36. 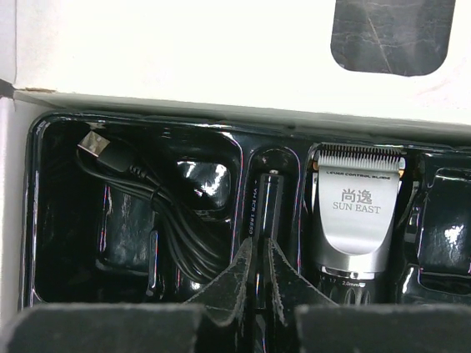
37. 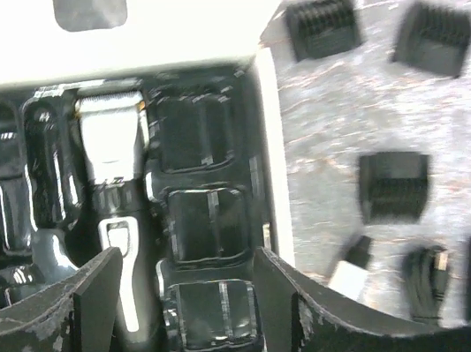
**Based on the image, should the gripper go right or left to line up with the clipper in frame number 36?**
right

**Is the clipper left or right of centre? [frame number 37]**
left

